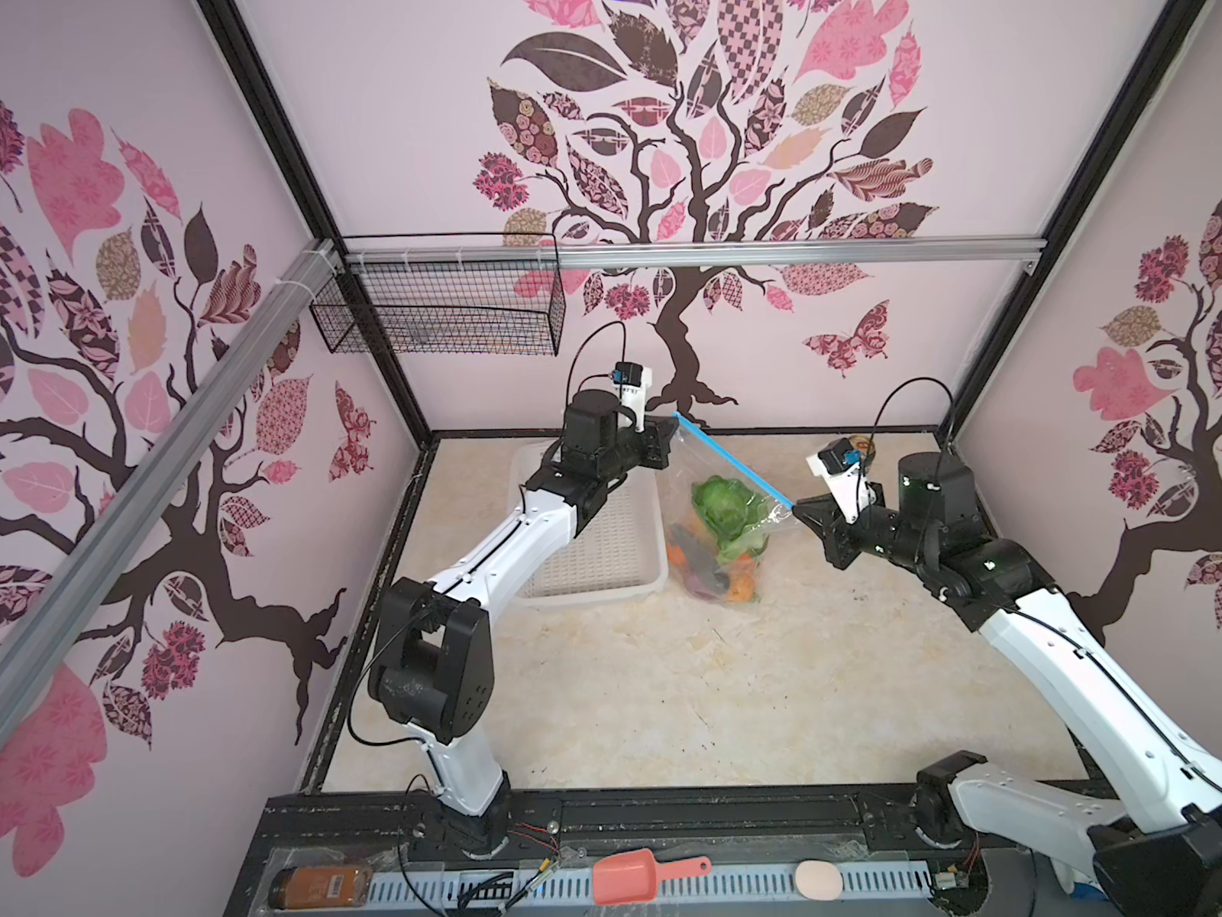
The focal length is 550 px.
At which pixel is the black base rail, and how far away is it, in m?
(889, 827), 0.748 m
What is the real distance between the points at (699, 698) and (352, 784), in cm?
52.3
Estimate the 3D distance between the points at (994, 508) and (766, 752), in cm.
71.3
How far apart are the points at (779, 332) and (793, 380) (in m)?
0.139
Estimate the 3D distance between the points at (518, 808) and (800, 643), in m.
0.498
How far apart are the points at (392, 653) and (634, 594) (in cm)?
43.4
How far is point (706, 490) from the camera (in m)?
0.830
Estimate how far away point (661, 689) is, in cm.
88.7
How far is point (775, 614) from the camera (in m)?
0.963
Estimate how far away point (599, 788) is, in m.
0.798
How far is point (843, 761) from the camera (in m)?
0.813
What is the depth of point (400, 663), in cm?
48.7
